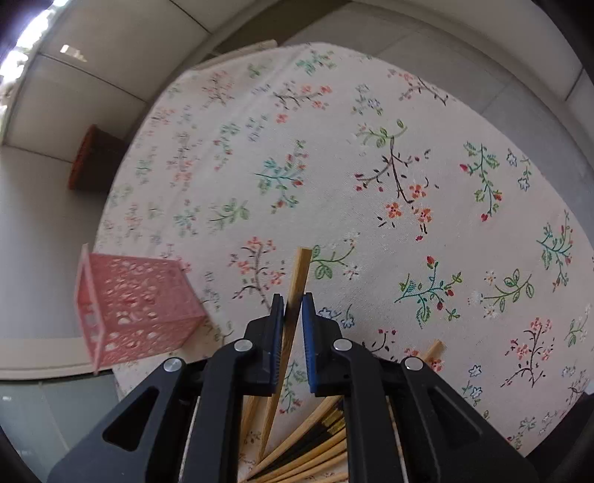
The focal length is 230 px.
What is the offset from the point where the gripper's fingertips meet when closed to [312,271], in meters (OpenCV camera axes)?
(0.011, -0.020, 0.020)

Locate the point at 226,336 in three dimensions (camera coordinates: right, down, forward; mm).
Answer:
(-56, 76, 176)

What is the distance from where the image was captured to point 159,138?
0.243 m

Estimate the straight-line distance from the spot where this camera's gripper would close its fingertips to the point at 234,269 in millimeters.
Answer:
69

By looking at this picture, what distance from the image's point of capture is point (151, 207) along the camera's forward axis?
0.782ft

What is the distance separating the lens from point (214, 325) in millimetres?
182

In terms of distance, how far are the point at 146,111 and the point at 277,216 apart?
1035mm

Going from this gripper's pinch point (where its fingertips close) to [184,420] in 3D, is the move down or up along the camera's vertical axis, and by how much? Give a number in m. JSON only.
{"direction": "down", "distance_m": 0.020}

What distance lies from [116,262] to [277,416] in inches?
7.18

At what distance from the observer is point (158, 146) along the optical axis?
0.795 ft

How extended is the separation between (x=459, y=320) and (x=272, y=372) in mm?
113

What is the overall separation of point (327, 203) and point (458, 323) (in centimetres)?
11.5

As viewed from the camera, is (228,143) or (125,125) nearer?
(228,143)

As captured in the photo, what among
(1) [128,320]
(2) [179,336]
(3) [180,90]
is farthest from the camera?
(3) [180,90]

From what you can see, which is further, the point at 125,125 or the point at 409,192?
the point at 125,125

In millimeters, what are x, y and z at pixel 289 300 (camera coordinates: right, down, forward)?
(-2, 29, 117)

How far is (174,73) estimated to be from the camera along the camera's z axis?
0.672 meters

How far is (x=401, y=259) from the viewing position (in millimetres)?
125

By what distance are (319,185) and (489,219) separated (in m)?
0.117

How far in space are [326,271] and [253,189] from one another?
0.282ft

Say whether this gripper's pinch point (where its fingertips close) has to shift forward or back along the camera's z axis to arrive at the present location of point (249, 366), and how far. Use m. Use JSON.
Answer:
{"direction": "back", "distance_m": 0.057}

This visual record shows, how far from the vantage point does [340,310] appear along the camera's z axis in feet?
0.454

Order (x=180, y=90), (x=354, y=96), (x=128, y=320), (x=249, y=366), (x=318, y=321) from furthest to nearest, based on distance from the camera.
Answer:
(x=180, y=90) → (x=354, y=96) → (x=128, y=320) → (x=318, y=321) → (x=249, y=366)

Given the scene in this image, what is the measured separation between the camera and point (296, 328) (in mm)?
150

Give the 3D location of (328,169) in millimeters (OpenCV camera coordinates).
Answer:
(24, -52, 150)

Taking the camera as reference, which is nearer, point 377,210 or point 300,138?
point 377,210

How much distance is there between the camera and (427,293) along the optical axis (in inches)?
4.58
